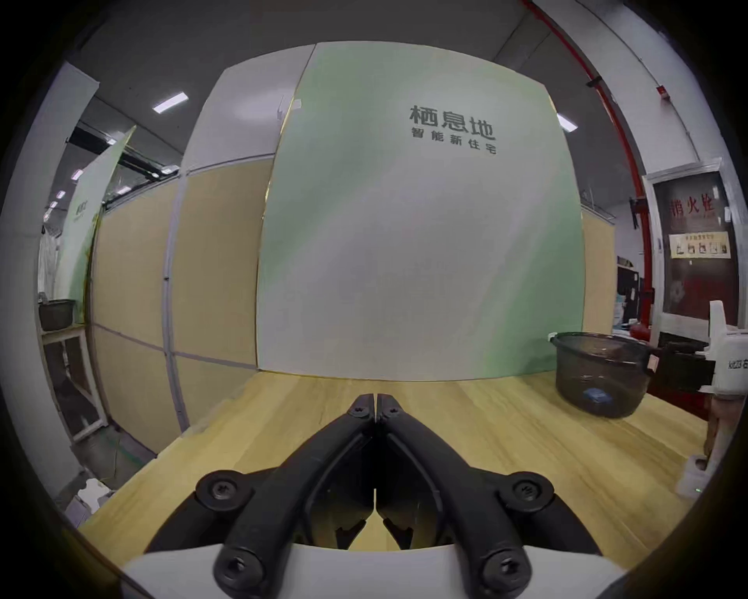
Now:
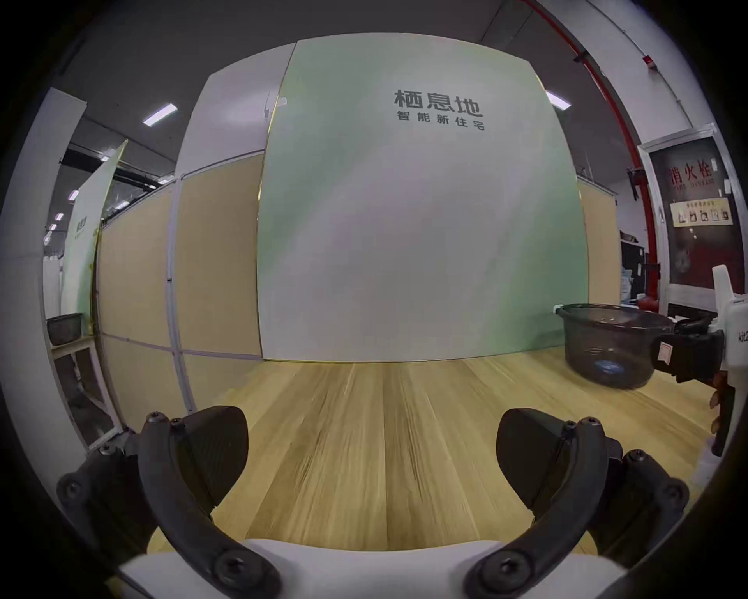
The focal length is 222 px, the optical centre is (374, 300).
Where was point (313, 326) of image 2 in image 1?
[312, 339]
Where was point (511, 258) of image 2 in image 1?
[511, 284]
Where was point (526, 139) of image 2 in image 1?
[536, 165]
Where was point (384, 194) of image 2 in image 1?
[392, 212]
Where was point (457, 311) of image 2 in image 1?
[455, 334]
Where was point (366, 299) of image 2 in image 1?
[367, 317]
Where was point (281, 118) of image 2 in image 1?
[294, 122]
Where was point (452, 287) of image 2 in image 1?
[452, 310]
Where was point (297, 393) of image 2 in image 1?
[294, 408]
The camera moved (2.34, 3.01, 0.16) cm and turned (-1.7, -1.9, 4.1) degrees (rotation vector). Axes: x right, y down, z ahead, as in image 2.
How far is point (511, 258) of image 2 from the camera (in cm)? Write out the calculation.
Match in image 1: (511, 284)
Lens distortion: too large to triangulate
Depth by eye ≈ 57.3 cm
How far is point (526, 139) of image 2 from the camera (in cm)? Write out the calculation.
Match in image 1: (536, 165)
Lens distortion: too large to triangulate
Depth by eye ≈ 53.5 cm
